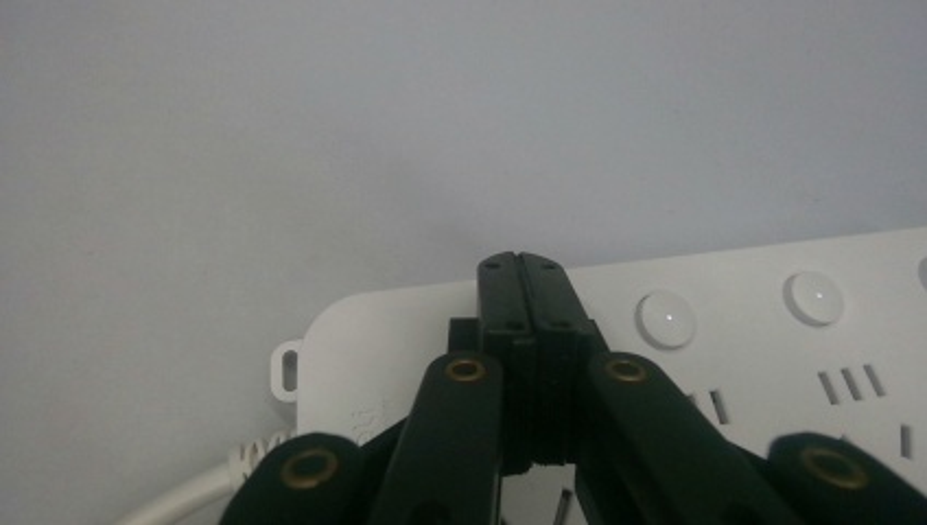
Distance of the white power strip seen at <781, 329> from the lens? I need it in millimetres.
approx. 124 millimetres
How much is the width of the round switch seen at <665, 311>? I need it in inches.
approx. 0.6 inches
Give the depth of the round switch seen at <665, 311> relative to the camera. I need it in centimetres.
approx. 12.2 centimetres
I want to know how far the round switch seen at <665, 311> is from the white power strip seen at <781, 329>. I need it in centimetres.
approx. 3.2 centimetres
